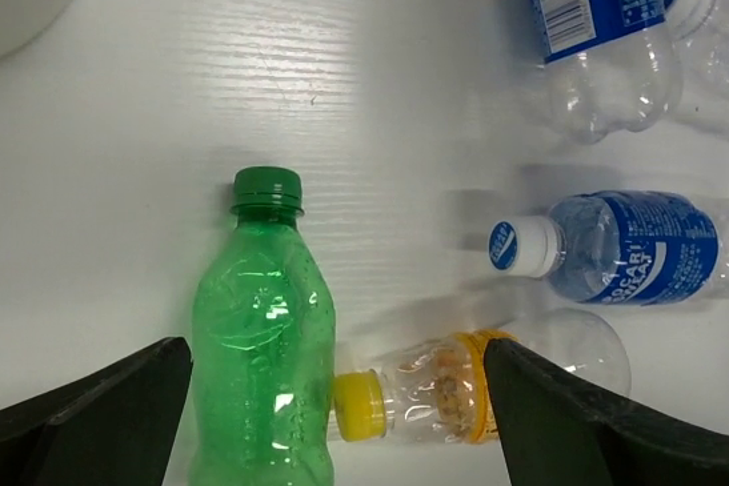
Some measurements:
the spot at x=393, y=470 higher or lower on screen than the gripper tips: lower
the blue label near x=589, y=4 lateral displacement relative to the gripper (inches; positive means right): +4.6
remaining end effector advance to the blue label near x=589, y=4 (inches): 7.0
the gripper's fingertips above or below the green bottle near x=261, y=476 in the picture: above
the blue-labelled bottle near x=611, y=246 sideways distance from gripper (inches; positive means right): +5.1
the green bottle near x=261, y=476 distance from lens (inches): 8.1
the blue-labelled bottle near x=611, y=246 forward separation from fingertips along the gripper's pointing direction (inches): 3.7
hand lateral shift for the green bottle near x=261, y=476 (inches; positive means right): -1.2
